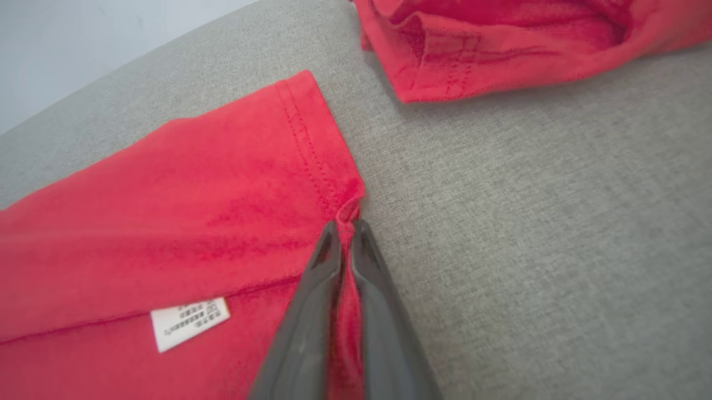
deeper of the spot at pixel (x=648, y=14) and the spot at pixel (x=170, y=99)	the spot at pixel (x=170, y=99)
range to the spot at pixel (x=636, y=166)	89 mm
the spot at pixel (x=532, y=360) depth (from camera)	72 mm
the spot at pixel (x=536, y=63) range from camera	92 mm
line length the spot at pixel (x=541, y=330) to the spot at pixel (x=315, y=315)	63 mm
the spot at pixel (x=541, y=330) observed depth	75 mm
